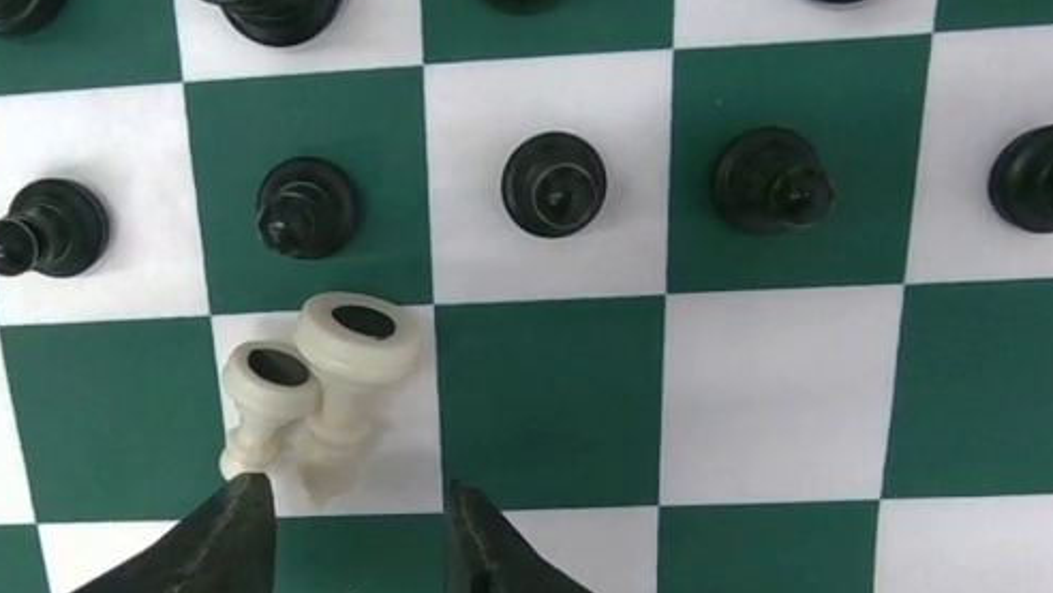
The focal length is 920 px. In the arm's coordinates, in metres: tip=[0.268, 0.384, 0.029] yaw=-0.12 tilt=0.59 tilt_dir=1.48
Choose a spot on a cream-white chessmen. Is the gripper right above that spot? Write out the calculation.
Cream-white chessmen: at (358, 339)
Spot straight below the gripper: (358, 479)
Offset right in the picture ≈ 0.002 m
Offset up in the picture ≈ 0.028 m
Picture right, in the arm's axes = (cos(yaw), sin(yaw)) = (cos(-0.12), sin(-0.12)) = (0.993, -0.120)
Picture up, in the arm's axes = (-sin(yaw), cos(yaw)) = (0.120, 0.993)
Move = offset right · picture right + offset up · picture up = 0.002 · (0.993, -0.120) + 0.028 · (0.120, 0.993) = (0.005, 0.028) m
Goal = tip + move = (0.268, 0.384) + (0.005, 0.028) = (0.273, 0.412) m
Distance to move = √(0.005² + 0.028²) = 0.028 m
Lined up (within 0.02 m)? 0.028 ≥ 0.02, so no
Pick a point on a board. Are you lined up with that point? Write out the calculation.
Board: at (889, 420)
Spot straight below the gripper: (358, 479)
Offset right in the picture ≈ 0.087 m
Offset up in the picture ≈ 0.011 m
Picture right, in the arm's axes = (cos(yaw), sin(yaw)) = (cos(-0.12), sin(-0.12)) = (0.993, -0.120)
Picture up, in the arm's axes = (-sin(yaw), cos(yaw)) = (0.120, 0.993)
Move = offset right · picture right + offset up · picture up = 0.087 · (0.993, -0.120) + 0.011 · (0.120, 0.993) = (0.088, 0.000) m
Goal = tip + move = (0.268, 0.384) + (0.088, 0.000) = (0.356, 0.384) m
Distance to move = √(0.088² + 0.000²) = 0.088 m
Lined up (within 0.02 m)? 0.088 ≥ 0.02, so no
